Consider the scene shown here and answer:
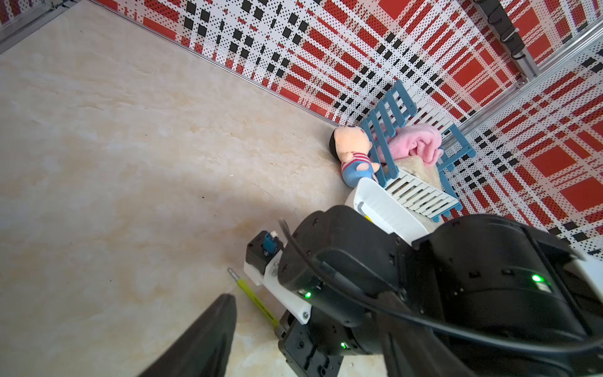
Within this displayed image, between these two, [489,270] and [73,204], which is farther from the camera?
[73,204]

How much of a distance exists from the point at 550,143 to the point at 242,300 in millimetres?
933

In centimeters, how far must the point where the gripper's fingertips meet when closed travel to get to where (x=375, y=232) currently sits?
7.3

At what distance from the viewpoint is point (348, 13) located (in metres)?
0.545

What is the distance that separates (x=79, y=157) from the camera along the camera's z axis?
27.3 cm

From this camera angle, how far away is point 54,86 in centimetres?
30.3

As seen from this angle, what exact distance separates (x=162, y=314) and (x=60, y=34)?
1.524ft

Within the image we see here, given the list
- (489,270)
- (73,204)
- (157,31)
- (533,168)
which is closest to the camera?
(489,270)

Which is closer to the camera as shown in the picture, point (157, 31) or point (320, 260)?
point (320, 260)

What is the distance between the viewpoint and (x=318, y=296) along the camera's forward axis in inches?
5.47

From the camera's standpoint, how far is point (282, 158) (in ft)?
1.616

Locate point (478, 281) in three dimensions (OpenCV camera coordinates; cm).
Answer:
(10.2, 5.2, 12.2)

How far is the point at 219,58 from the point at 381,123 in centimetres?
52.2

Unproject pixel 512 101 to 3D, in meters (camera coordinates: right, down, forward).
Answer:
(0.703, -0.264, 0.703)

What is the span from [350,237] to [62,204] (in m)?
0.323

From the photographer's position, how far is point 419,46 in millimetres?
616

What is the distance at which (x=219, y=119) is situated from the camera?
0.450 m

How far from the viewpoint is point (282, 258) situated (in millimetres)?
172

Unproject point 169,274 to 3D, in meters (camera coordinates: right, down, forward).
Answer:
(-0.165, 0.102, 0.260)

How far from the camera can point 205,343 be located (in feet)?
0.235

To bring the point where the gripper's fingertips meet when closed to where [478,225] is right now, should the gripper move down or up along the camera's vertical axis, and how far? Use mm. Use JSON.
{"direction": "up", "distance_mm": 25}

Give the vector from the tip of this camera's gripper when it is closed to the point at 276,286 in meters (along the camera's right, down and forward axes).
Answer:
(-0.027, 0.048, 0.124)

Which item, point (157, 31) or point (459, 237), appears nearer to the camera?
point (459, 237)

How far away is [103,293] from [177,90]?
36.0 centimetres

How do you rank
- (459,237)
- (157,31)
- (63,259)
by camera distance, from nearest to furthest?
(459,237), (63,259), (157,31)

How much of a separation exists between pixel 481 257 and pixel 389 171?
1.565 feet

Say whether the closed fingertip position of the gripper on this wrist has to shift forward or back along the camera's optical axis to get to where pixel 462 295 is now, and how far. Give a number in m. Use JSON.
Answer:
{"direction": "forward", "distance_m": 0.029}
